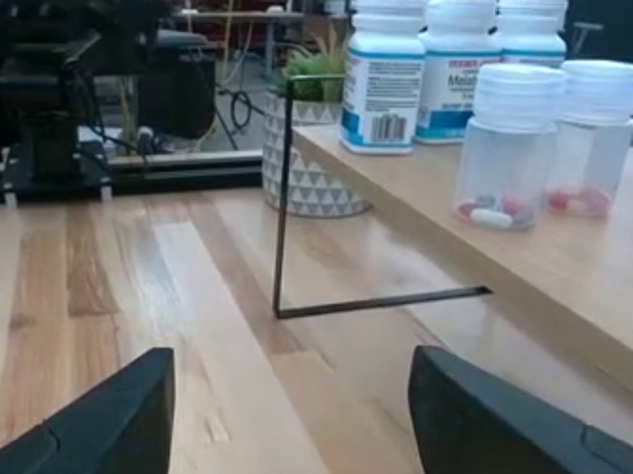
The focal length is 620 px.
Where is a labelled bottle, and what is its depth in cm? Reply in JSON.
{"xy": [384, 84], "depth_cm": 34.1}
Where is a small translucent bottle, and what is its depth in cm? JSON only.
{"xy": [605, 84], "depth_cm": 25.0}
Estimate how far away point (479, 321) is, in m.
0.477
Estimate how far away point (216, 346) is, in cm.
43.7
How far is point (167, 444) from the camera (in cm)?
9.8
